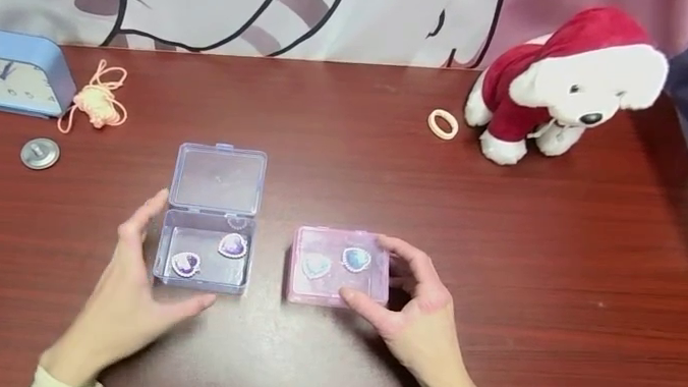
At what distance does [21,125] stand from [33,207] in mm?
129

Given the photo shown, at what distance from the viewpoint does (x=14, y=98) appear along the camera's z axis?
0.54 m

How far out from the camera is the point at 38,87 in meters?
0.53

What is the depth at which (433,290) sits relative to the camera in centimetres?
46.4

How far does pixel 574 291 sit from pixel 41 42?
0.67 metres

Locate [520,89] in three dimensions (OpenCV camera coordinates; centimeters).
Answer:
(17.2, -11.4, 56.0)

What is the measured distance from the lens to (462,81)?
721 millimetres

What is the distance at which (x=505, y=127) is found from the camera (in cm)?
62.4

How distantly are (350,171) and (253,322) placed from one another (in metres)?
0.24

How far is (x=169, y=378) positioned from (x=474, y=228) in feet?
1.30

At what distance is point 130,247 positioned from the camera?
378 millimetres

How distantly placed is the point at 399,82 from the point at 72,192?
18.04 inches

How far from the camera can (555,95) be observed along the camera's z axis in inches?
21.49

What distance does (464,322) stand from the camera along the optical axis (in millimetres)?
562

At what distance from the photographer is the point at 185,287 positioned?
0.49 m

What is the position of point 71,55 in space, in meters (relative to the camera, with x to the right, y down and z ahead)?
(-0.373, -0.215, 0.617)

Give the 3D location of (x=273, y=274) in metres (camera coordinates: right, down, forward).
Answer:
(-0.077, 0.102, 0.527)

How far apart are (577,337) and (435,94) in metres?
0.36
